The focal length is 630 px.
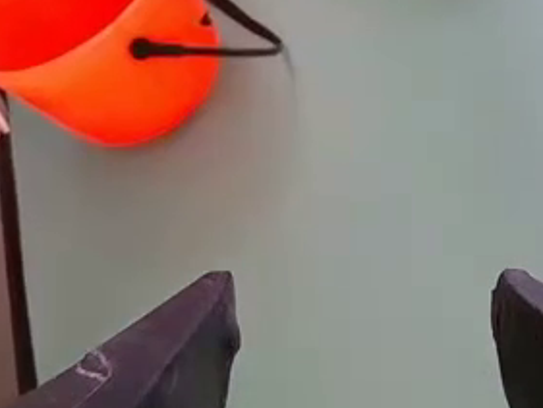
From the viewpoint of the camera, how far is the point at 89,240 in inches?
20.47

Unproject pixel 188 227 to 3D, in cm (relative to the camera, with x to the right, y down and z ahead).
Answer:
(-6.3, 1.8, 49.0)

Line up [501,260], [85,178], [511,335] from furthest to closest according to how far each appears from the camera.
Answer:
[85,178] → [501,260] → [511,335]

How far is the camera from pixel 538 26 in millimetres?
453

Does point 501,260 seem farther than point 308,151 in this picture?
No

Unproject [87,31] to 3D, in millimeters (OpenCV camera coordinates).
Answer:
(-161, -152, 565)

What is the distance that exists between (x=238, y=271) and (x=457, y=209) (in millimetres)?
160

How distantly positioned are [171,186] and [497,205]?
0.833 ft

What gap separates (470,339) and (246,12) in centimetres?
34.7

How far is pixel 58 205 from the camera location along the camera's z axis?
1.800 feet

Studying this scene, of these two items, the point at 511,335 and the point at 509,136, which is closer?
the point at 511,335

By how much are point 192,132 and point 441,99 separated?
0.205 metres

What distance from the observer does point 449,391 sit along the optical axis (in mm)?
371

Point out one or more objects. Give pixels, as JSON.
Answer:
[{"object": "orange bucket", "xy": [87, 18]}]

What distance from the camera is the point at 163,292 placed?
1.554ft

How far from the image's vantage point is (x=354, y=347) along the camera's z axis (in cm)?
40.3

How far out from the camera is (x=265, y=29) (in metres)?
0.544

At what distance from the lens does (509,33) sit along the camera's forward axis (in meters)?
0.459
